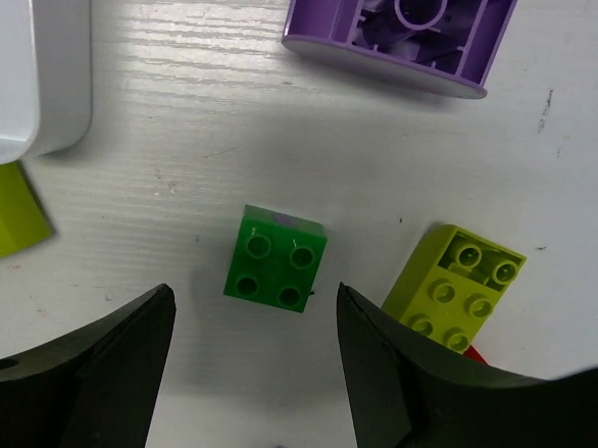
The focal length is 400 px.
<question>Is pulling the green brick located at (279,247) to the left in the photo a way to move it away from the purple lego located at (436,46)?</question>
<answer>Yes.</answer>
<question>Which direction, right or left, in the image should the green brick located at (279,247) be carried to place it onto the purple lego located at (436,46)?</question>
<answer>Right.</answer>
